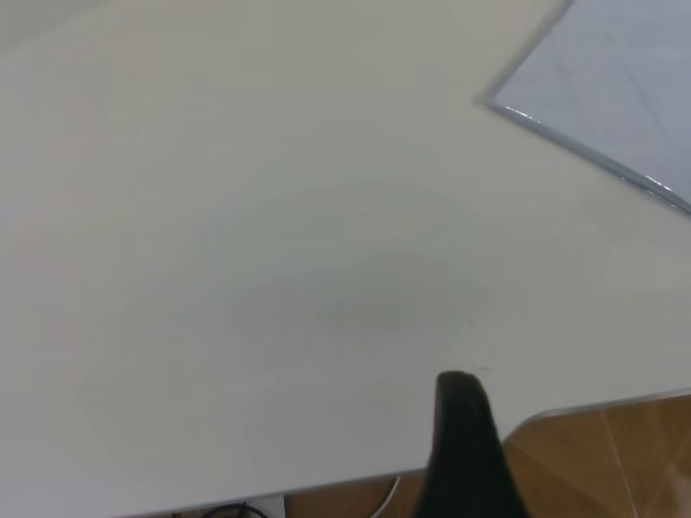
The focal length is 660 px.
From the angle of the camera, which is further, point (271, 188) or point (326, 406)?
point (271, 188)

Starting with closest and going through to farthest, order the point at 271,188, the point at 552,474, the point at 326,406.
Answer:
the point at 326,406, the point at 271,188, the point at 552,474

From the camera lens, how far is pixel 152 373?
487 mm

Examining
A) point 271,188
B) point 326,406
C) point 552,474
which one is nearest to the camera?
point 326,406

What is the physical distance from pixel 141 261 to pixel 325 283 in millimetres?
149

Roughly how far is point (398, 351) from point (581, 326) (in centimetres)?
13.3

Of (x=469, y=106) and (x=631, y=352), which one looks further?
(x=469, y=106)

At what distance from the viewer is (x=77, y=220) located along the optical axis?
0.551m

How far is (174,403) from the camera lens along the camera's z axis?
47.6 centimetres

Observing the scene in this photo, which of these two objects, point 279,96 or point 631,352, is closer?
point 631,352

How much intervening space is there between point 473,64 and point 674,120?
17.4cm

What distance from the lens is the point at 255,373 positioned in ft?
1.579

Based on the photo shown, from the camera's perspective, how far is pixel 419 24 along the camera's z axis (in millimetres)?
619

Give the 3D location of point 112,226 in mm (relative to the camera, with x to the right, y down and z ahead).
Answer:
(-197, -34, 546)

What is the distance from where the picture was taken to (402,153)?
55.8cm

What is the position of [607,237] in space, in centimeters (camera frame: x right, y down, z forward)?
(19.5, -2.2, 51.1)

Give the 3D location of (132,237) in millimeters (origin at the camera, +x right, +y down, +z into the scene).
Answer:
(-179, -24, 540)

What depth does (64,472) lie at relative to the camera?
18.09 inches

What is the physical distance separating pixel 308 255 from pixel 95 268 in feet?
0.558

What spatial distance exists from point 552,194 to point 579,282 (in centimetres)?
7.8

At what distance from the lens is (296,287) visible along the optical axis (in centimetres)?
51.0

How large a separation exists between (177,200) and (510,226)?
27.3 centimetres

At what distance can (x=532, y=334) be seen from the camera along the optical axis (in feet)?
1.577
